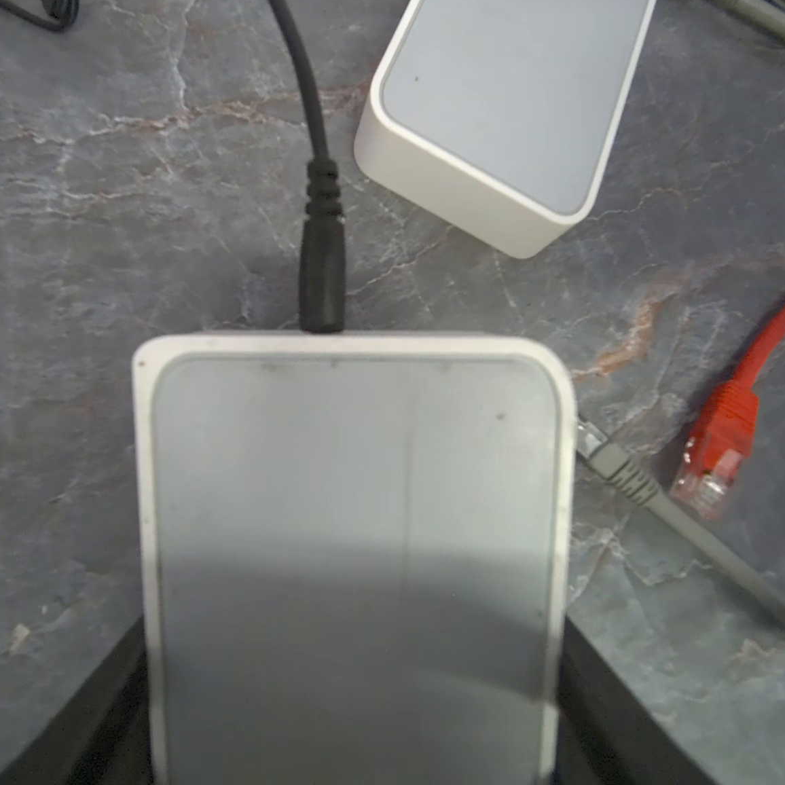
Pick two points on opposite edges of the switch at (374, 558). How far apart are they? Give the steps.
Actual span ≈ 6.5 cm
Edges: (141, 558), (568, 558)
Span in pixels = 568 − 141 = 427 px
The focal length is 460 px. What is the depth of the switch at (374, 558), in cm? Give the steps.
Distance = focal length × actual span / span in pixels = 460 × 6.5 / 427 = 7.0 cm
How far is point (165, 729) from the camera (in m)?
0.071
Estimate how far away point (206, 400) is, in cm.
6.8
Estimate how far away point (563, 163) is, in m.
0.130
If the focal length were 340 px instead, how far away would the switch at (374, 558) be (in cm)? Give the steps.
Distance = focal length × actual span / span in pixels = 340 × 6.5 / 427 = 5.2 cm
